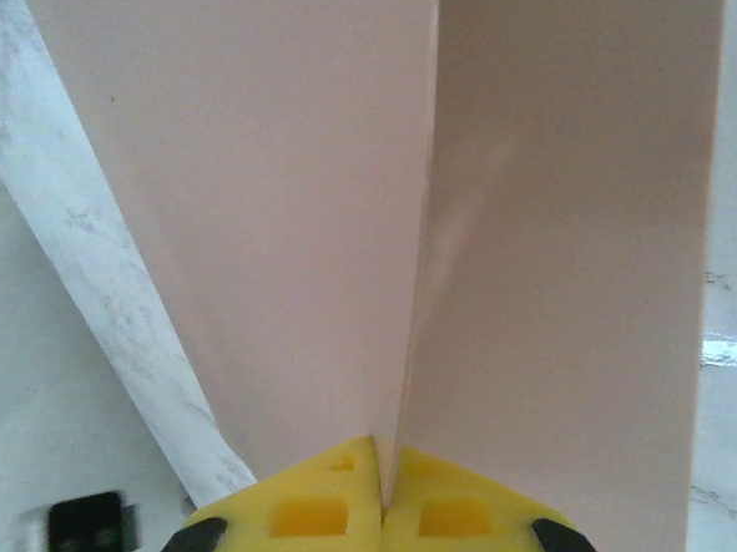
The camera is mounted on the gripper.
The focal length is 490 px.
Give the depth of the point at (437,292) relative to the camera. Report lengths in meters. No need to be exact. The point at (437,292) sits about 0.14 m away.
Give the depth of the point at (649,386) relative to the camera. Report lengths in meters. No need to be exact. The point at (649,386) sits about 0.11 m away.
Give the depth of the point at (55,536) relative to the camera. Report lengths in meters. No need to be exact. The point at (55,536) sits about 0.23 m away.
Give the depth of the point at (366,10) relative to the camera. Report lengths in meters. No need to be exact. The point at (366,10) sits about 0.12 m away.
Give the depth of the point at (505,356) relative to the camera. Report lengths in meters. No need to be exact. The point at (505,356) sits about 0.13 m away.
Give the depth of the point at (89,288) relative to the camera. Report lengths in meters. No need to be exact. The point at (89,288) sits about 0.45 m away.
